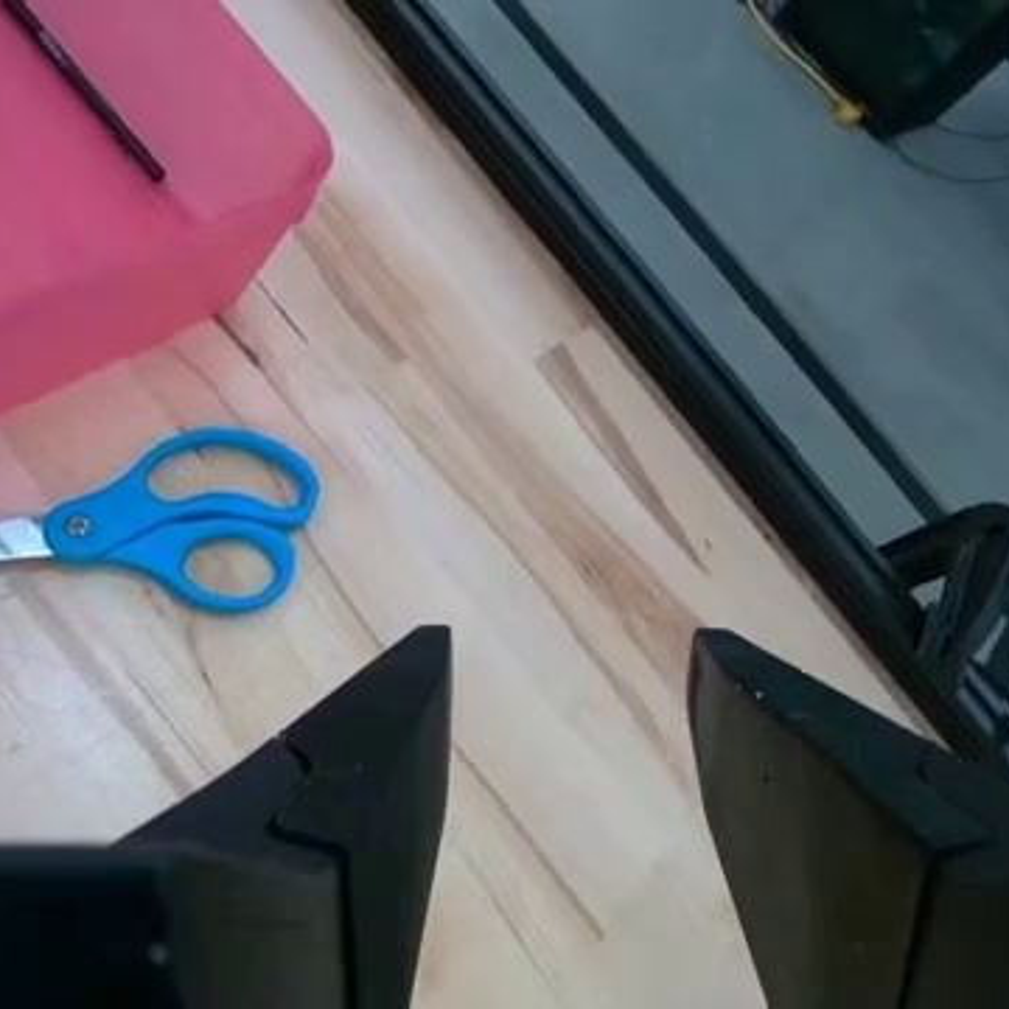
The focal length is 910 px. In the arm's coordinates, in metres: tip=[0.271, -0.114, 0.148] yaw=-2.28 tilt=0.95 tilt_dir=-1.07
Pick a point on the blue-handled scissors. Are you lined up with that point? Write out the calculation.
Blue-handled scissors: pixel (124, 528)
Going straight down, the gripper lands at: (255, 849)
Gap right in the picture ≈ -0.048 m
Gap up in the picture ≈ 0.080 m
Picture right, in the arm's axes = (cos(yaw), sin(yaw)) = (cos(-2.28), sin(-2.28)) = (-0.651, -0.759)
Picture up, in the arm's axes = (-sin(yaw), cos(yaw)) = (0.759, -0.651)
Move = gap right × picture right + gap up × picture up = -0.048 × (-0.651, -0.759) + 0.080 × (0.759, -0.651) = (0.092, -0.016) m
New position = tip + move = (0.271, -0.114) + (0.092, -0.016) = (0.363, -0.130) m
Length of the move = √(0.092² + (-0.016)²) = 0.093 m
Lined up (within 0.02 m)? 0.093 ≥ 0.02, so no
